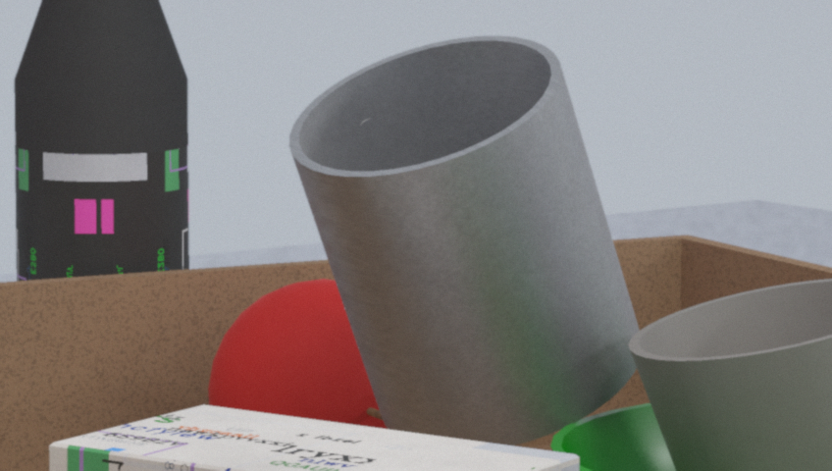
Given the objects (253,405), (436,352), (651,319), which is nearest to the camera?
(436,352)

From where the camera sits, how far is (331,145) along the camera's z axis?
0.988 m

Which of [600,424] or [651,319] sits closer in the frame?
[600,424]

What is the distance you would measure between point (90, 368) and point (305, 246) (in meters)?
5.459

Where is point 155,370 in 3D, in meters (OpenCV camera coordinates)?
(-0.089, 0.046, 1.126)

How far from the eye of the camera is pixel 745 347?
981 millimetres

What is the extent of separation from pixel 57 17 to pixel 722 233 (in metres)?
5.717

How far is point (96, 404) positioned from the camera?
1.118 meters

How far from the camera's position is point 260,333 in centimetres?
106.9

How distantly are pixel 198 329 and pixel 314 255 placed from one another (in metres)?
5.320

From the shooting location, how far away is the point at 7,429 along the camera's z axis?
110.4 cm

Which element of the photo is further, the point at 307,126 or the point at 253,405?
the point at 253,405

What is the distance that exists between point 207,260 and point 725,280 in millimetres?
5212

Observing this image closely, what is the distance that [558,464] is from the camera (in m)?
0.821

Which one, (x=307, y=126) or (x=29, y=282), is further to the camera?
(x=29, y=282)

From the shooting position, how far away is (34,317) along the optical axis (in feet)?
3.621

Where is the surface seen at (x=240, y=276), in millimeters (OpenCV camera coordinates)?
(-60, 14, 1137)

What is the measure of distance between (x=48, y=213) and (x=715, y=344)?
26.6 centimetres

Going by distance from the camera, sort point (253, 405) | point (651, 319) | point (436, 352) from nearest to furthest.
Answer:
point (436, 352), point (253, 405), point (651, 319)

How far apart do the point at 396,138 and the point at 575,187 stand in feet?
0.245

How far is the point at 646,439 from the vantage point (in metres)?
0.991

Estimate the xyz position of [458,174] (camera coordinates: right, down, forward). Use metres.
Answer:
(0.012, -0.017, 0.926)

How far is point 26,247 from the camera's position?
1.141 meters
